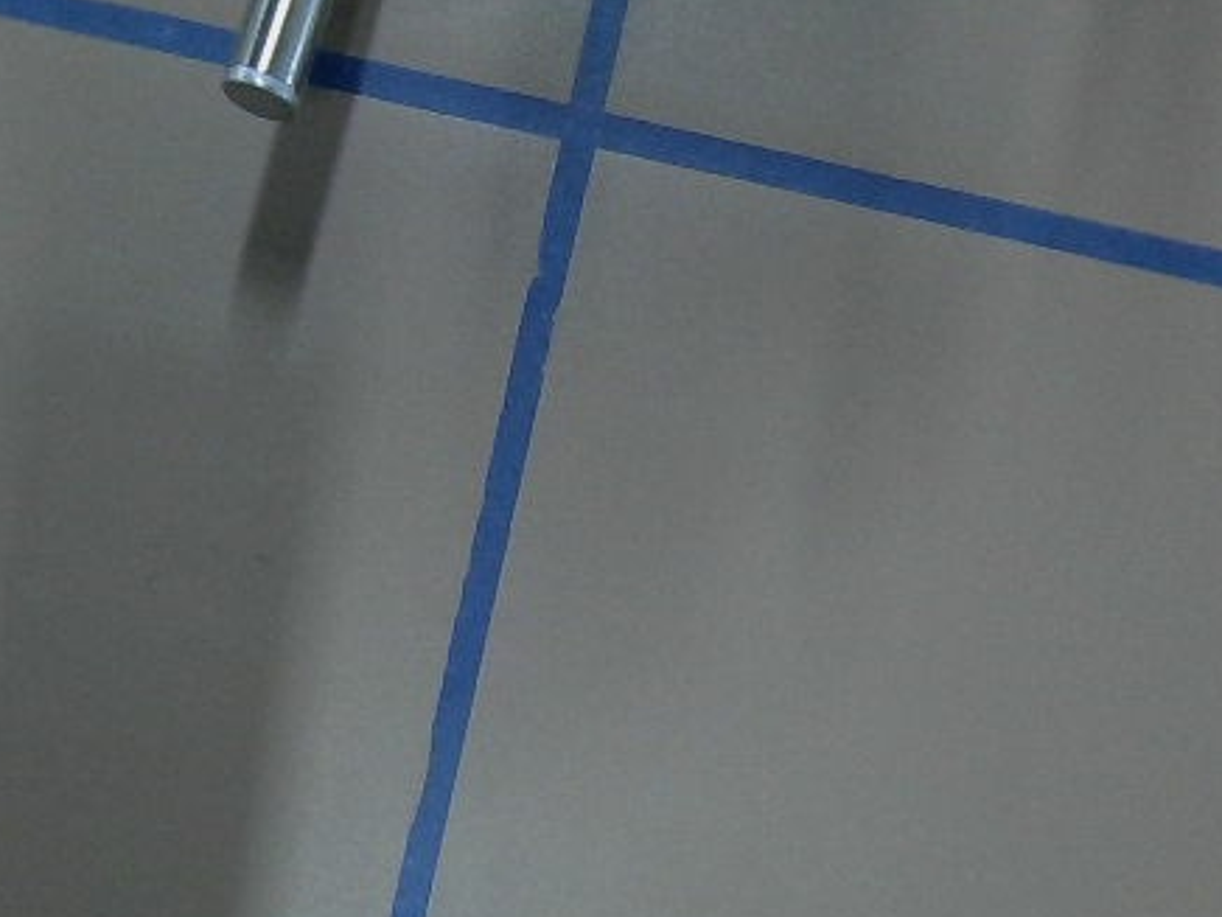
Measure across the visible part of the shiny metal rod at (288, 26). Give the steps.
Physical size ≈ 1.7 cm
Endpoints: (248, 13), (317, 35)
Apparent size = sqrt((317 - 248)^2 + (35 - 13)^2) = 72 px
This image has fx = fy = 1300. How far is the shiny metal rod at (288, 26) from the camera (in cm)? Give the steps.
Distance from the camera = focal length * physical size / apparent size = 1300 * 1.7 / 72 = 30.7 cm
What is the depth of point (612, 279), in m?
0.367
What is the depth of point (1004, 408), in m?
0.370
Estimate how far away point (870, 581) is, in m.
0.372
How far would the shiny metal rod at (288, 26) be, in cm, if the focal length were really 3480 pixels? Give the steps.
Distance from the camera = focal length * physical size / apparent size = 3480 * 1.7 / 72 = 82.2 cm
